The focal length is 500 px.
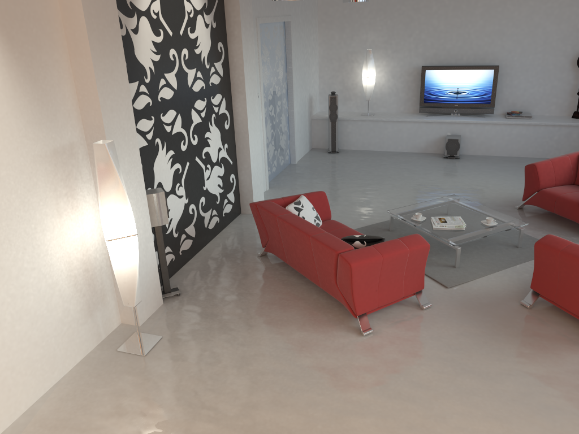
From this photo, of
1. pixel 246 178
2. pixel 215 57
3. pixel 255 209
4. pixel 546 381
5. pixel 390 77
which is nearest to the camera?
pixel 546 381

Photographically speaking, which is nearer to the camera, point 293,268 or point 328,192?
point 293,268

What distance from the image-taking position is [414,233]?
6212 millimetres

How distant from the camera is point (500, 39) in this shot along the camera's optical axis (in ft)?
29.7

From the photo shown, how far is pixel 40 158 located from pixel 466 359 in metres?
3.56

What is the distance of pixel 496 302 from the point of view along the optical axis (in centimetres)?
472

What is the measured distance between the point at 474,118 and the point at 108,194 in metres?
7.53

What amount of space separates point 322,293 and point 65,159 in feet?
8.63

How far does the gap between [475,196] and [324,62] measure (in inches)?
178

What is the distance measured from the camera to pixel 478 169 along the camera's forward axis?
853 centimetres

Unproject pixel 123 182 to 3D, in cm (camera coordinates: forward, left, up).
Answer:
(379, 125, 26)

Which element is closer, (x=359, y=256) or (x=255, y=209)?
(x=359, y=256)

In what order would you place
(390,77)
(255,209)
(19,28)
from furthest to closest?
(390,77) > (255,209) > (19,28)

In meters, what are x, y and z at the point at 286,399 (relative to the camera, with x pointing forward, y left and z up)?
(3.64, 0.02, -1.33)

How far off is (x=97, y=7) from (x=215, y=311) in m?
2.76

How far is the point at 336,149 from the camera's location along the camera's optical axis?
985 cm

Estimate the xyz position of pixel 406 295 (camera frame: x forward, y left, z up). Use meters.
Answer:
(4.62, -1.08, -0.73)

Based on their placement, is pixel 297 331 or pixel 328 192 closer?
pixel 297 331

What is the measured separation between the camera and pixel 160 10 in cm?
482

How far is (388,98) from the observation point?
10.1 metres

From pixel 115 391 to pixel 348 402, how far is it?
68.8 inches

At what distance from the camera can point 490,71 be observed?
9089mm

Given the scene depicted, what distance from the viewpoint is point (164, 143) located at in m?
5.08
